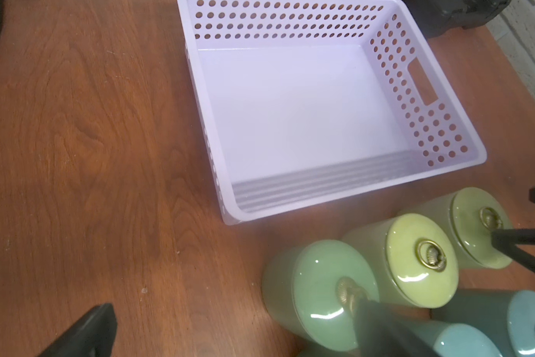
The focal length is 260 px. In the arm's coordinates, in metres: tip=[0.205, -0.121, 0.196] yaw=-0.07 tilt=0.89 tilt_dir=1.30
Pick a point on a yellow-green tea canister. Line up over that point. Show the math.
Yellow-green tea canister: at (470, 231)
Spot straight below the gripper: (194, 290)
Gap right in the image ~ 0.277 m
Gap up in the image ~ 0.053 m
Image right, in the arm's axes = (cos(yaw), sin(yaw)) = (cos(-0.07), sin(-0.07)) = (0.998, -0.070)
Image up, in the arm's axes = (-sin(yaw), cos(yaw)) = (0.070, 0.998)
Move = gap right * image right + gap up * image up = 0.277 * (0.998, -0.070) + 0.053 * (0.070, 0.998) = (0.280, 0.034) m
Target = tip + move = (0.205, -0.121) + (0.280, 0.034) = (0.485, -0.087) m
Length of the move = sqrt(0.280**2 + 0.034**2) = 0.282 m
Lined up to begin with (within 0.02 m)? 0.282 >= 0.02, so no
